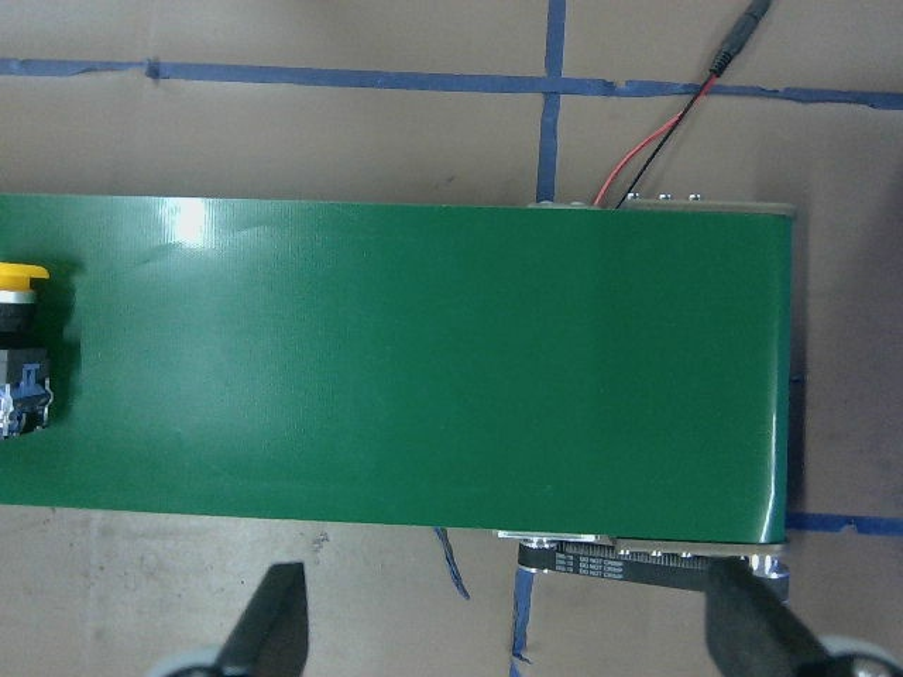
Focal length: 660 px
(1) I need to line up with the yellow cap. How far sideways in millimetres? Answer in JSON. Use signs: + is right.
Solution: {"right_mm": -216}
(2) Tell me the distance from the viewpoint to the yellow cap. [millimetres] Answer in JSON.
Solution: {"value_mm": 305}
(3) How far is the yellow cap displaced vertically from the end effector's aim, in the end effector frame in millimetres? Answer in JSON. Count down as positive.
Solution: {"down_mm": -70}
